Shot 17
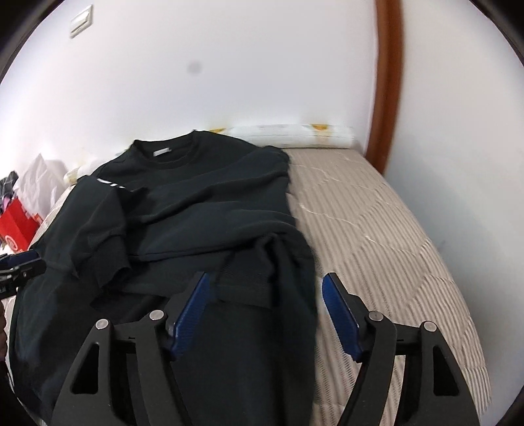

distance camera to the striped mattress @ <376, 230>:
259 mm.
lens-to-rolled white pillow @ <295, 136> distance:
412 mm.
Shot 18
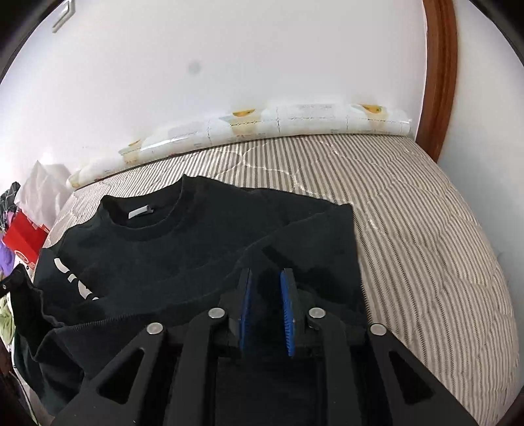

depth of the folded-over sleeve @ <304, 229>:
164 mm.
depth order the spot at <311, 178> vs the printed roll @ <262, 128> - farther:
The printed roll @ <262, 128>.
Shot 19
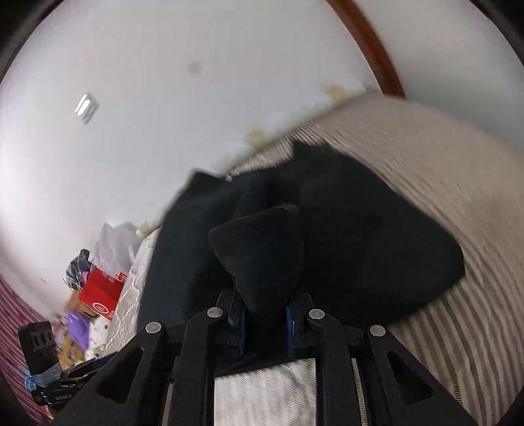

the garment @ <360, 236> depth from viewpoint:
160 mm.
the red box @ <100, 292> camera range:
578 mm.
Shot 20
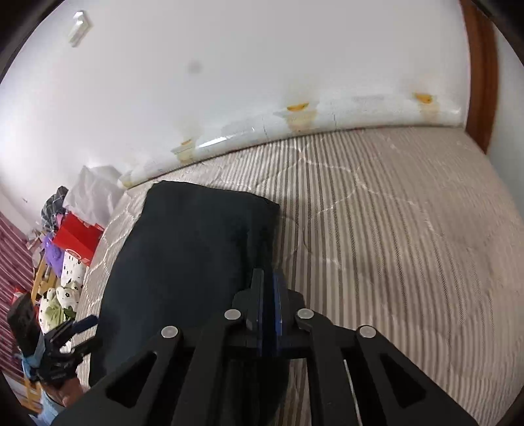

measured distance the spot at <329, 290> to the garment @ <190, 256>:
133 mm.
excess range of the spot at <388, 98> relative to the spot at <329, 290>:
80 mm.
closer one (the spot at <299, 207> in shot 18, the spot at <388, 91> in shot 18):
The spot at <299, 207> in shot 18.
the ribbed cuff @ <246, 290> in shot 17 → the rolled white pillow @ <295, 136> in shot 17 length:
348 mm.
